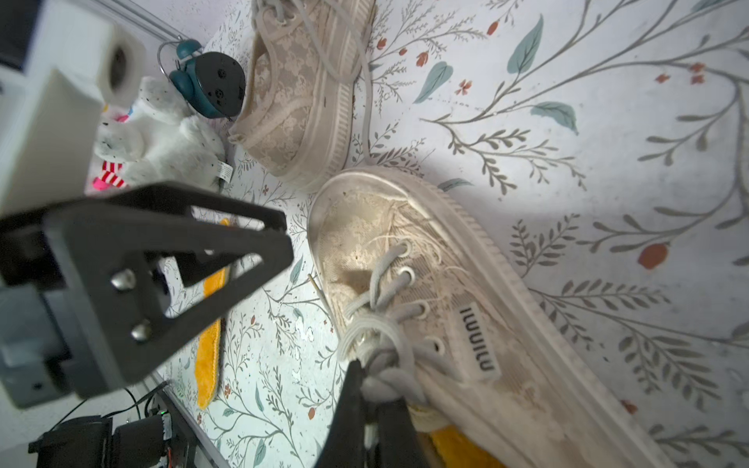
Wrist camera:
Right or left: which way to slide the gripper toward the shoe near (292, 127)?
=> Left.
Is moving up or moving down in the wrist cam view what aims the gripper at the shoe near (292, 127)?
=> Up.
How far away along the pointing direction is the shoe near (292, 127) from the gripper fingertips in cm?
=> 16.1 centimetres.
